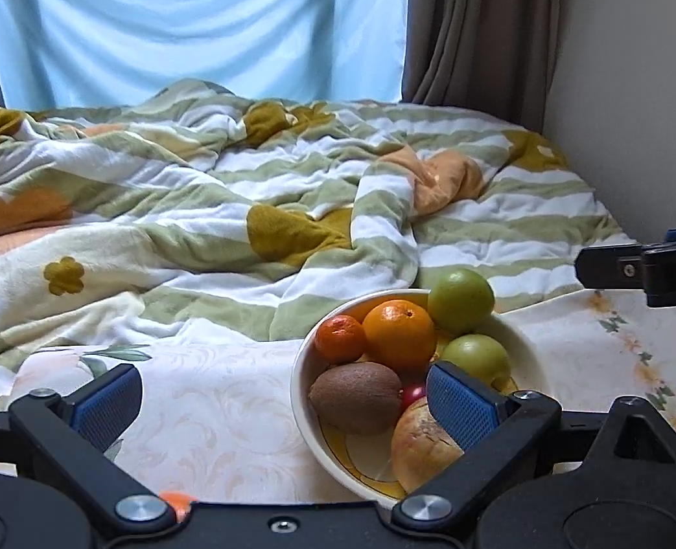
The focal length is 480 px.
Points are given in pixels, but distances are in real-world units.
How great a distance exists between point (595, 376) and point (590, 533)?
0.39m

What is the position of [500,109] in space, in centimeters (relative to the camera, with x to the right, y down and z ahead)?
(53.2, -51.9, 142.7)

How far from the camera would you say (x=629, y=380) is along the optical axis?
38.1cm

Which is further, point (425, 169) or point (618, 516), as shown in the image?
point (425, 169)

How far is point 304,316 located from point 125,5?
3.821 ft

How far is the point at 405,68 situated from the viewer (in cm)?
138.7

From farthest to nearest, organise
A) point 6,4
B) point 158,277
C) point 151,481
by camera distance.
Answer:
point 6,4 > point 158,277 > point 151,481

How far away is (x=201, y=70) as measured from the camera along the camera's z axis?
4.417ft

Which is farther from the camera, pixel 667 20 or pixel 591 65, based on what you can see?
pixel 591 65

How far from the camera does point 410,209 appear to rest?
0.85m

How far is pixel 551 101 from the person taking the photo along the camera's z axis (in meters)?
1.30

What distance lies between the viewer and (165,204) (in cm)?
80.2

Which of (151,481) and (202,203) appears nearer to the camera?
(151,481)

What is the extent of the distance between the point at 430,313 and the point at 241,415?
0.16 metres

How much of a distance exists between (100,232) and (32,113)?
2.310ft

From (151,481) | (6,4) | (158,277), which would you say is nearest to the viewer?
(151,481)

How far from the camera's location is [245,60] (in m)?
1.36

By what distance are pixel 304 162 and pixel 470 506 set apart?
0.96m

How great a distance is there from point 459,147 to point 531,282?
17.73 inches

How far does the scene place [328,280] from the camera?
0.64 meters

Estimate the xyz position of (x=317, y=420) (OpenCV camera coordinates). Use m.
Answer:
(-0.013, 0.101, 0.323)

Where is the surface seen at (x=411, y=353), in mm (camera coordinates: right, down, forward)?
(54, 57, 348)

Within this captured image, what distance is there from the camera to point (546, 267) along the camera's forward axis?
2.418 ft
